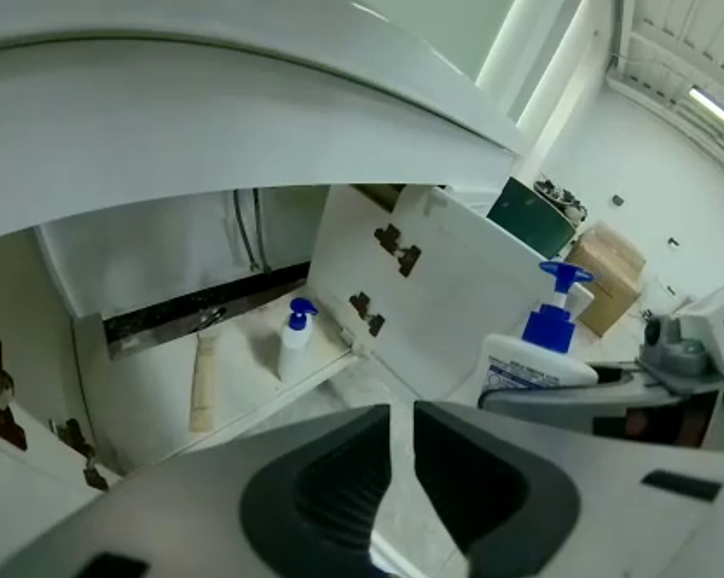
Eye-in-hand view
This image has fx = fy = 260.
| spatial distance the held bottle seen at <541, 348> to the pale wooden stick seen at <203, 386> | 559 millimetres |
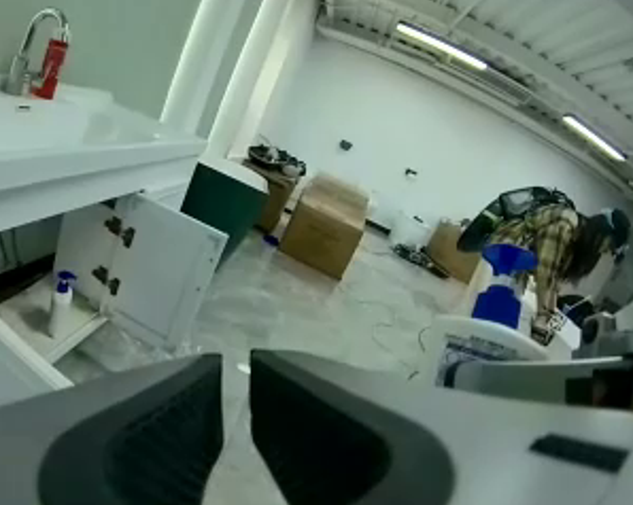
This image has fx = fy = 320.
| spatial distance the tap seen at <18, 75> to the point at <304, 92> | 4809 millimetres |
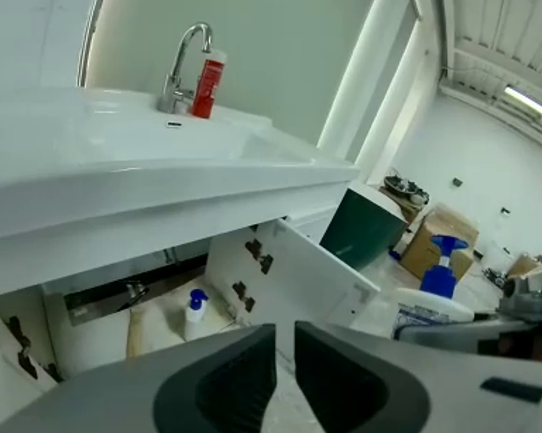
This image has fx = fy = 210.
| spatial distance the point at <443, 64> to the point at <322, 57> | 3555 millimetres |
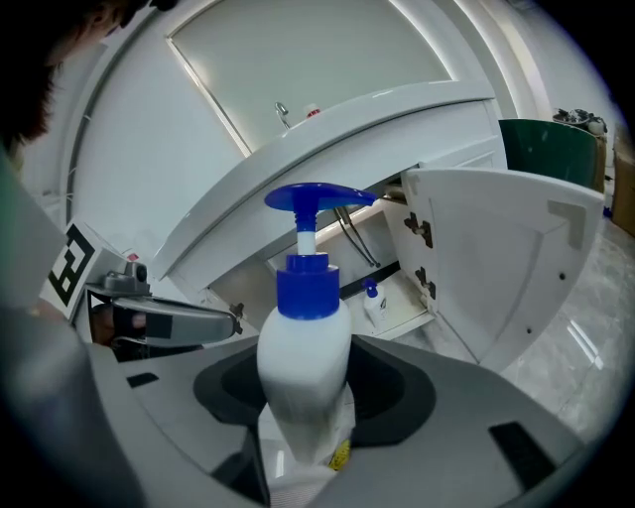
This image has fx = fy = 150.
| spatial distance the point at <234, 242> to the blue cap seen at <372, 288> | 369 millimetres |
